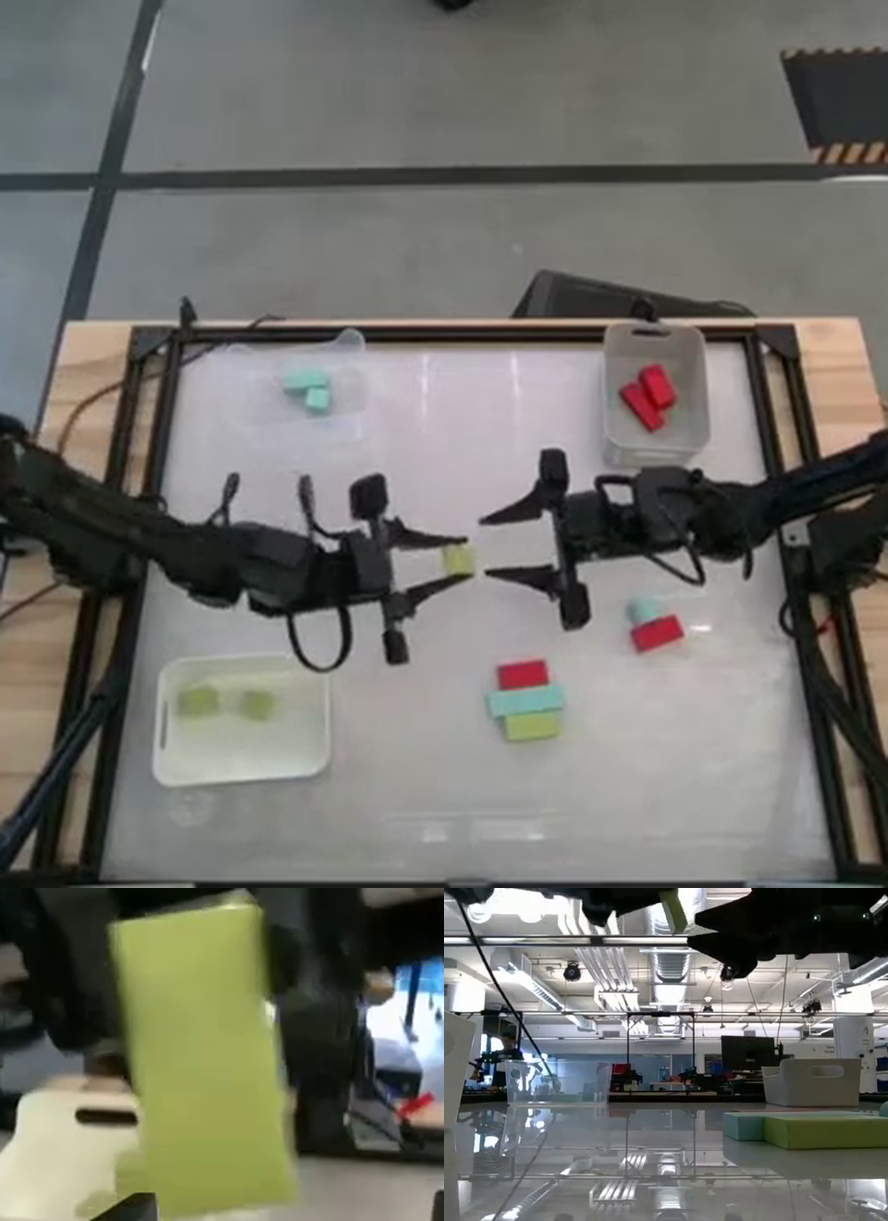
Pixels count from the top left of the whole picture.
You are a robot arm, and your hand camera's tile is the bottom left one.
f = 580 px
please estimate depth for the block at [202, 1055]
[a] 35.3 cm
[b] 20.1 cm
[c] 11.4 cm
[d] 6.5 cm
c
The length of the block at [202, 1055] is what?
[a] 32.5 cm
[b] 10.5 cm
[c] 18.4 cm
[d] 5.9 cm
d
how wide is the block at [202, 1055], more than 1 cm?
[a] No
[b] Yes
b
